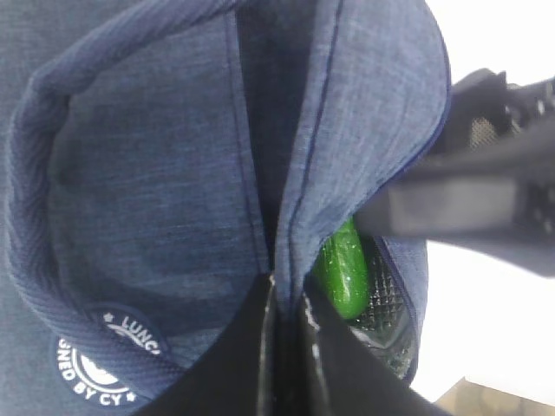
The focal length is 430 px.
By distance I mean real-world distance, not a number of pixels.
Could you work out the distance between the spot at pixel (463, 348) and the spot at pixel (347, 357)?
Around 486 millimeters
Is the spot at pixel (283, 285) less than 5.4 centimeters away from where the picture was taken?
Nope
